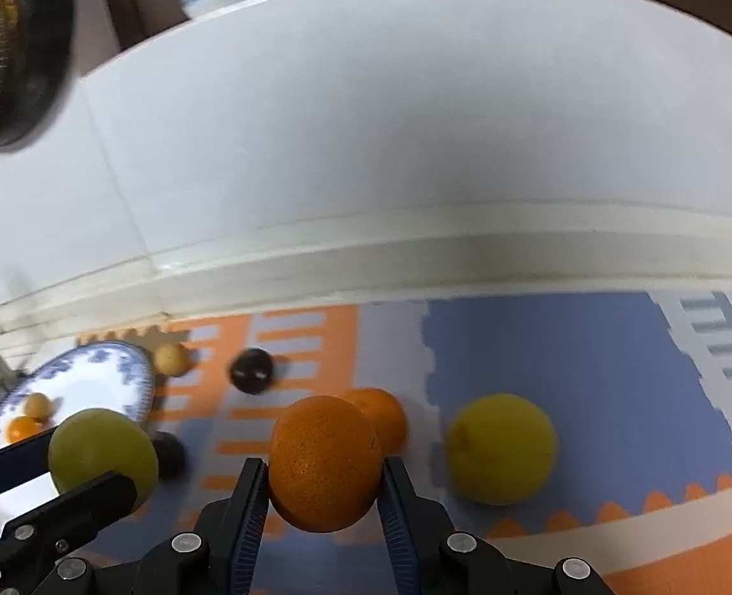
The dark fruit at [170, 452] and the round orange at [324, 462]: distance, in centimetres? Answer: 13.5 cm or so.
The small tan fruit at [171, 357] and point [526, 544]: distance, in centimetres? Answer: 25.1 cm or so.
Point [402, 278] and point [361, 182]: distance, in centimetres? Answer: 8.1 cm or so.
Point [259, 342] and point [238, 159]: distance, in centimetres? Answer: 14.2 cm or so.
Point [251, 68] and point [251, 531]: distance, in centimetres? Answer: 27.8 cm or so.
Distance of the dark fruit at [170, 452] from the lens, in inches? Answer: It's roughly 7.2 in from the lens.
